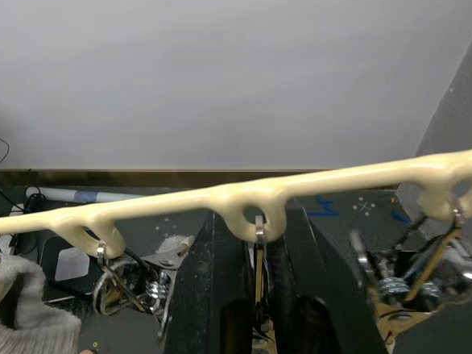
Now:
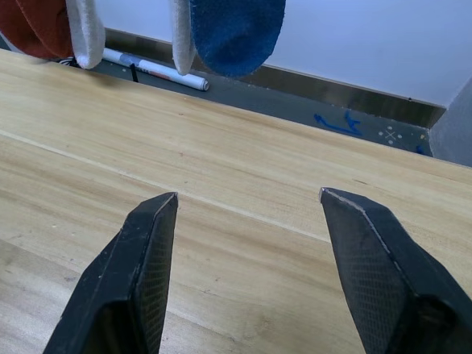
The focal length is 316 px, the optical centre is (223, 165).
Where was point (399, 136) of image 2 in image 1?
[373, 205]
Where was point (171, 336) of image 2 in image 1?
out of view
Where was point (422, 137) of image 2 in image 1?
[393, 200]
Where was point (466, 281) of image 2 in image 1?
out of view
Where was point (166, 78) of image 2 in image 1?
hidden
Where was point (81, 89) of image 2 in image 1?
out of view
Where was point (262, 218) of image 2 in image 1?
out of view
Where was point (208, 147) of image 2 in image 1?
out of view
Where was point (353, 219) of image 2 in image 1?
on the gripper
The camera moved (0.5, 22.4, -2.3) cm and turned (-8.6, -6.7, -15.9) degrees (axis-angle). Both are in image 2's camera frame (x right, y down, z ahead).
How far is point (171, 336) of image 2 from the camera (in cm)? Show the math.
Same point in image 1: out of view, so can't triangulate
Depth ~ 17.3 cm
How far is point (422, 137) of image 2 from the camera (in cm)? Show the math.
Same point in image 1: (393, 200)
Lens distortion: small
Corrected for the turn = (393, 200) rotated by (8.6, 6.7, 15.9) degrees = (429, 207)
Disparity in y = 207 - 137 = 70 px
Pixels from centre = 207 - 165 = 42 px
Depth = (focal length * move down - pixels from centre * move ahead) / disparity = (316 * 22.4 - 42 * (-2.3)) / 70 = (7078.4 - (-96.6)) / 70 = 7175 / 70 = 102.5 cm
